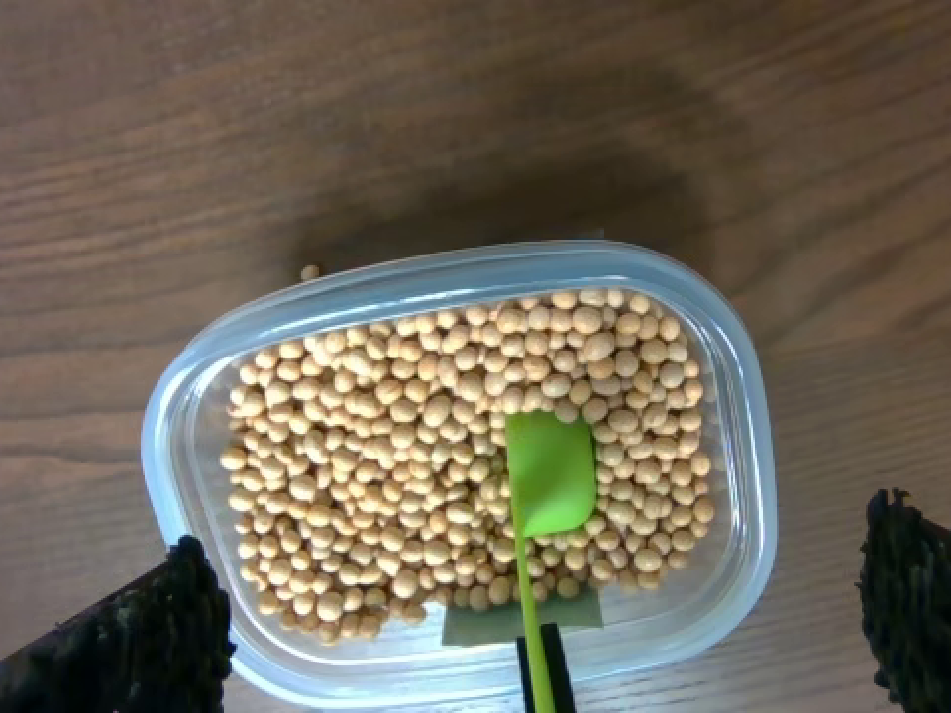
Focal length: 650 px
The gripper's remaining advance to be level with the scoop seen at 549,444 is 8 centimeters.
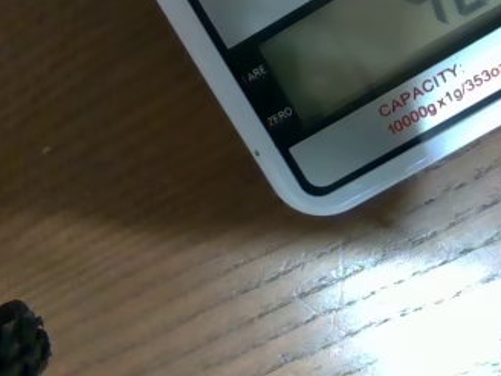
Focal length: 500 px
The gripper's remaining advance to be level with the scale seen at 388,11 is 4 centimeters.
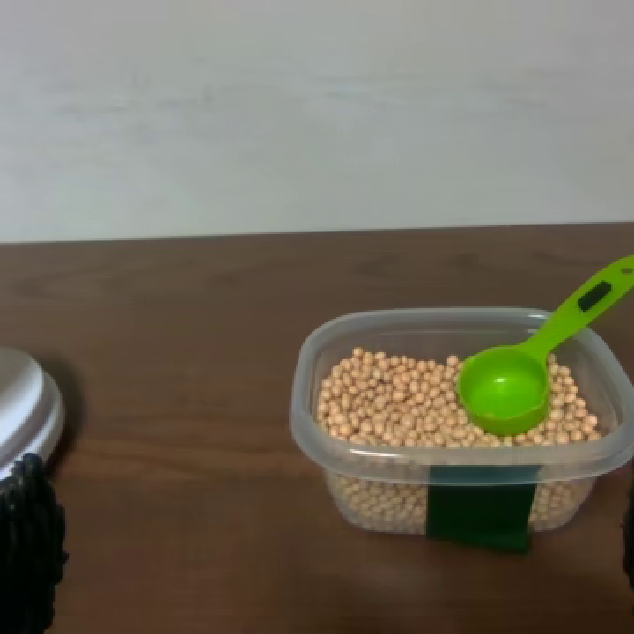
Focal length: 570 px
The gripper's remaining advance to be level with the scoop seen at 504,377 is 18 centimeters.
